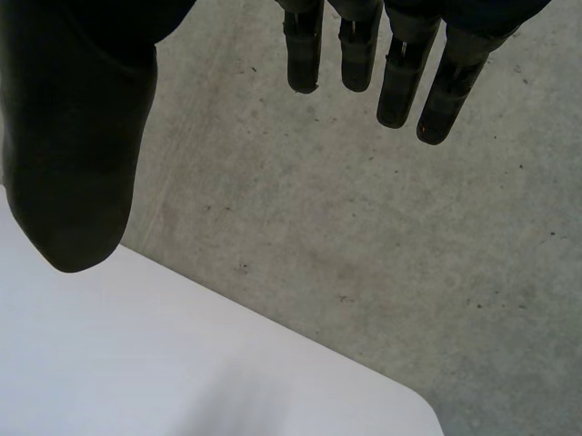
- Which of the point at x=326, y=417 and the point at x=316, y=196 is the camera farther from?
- the point at x=316, y=196
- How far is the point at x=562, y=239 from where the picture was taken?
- around 62.5 cm
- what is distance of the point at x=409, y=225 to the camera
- around 65.8 cm
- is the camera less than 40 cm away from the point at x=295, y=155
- no
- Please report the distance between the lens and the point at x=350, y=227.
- around 67.3 cm
